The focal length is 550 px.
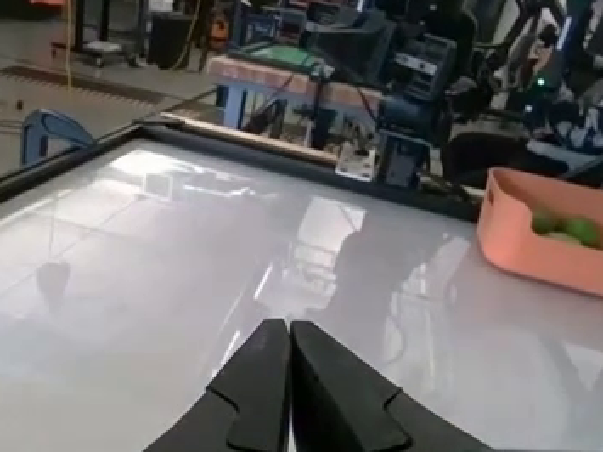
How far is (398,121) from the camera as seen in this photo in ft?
2.305

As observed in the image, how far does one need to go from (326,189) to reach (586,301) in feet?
1.033

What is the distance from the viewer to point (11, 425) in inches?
10.29

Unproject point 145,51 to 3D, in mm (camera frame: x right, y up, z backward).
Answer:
(-1376, 1525, -4775)

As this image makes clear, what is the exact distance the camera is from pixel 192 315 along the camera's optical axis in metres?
0.393

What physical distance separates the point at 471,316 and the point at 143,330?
0.281 metres

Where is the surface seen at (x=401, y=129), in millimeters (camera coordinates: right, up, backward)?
(121, 118, -704)

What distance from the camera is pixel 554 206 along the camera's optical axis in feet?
2.181

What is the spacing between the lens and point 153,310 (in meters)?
0.386

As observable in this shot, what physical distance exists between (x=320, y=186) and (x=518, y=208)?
0.837 ft

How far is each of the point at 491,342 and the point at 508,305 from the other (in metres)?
0.083

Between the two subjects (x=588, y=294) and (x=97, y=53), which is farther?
(x=97, y=53)

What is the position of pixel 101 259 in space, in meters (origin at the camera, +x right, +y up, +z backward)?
(-0.164, -0.027, -0.435)

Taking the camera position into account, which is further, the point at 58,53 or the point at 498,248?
the point at 58,53

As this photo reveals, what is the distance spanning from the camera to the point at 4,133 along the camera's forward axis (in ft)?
10.242

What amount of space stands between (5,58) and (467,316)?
4.662m

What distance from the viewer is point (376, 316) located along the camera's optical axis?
45.1 cm

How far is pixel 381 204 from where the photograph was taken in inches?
28.03

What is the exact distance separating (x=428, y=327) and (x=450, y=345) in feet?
0.086

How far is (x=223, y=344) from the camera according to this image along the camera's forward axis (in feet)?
1.209

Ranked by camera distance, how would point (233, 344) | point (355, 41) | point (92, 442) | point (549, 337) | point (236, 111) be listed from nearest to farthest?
point (92, 442), point (233, 344), point (549, 337), point (355, 41), point (236, 111)

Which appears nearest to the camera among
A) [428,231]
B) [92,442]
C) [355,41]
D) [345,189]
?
[92,442]

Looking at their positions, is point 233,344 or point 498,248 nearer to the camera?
point 233,344
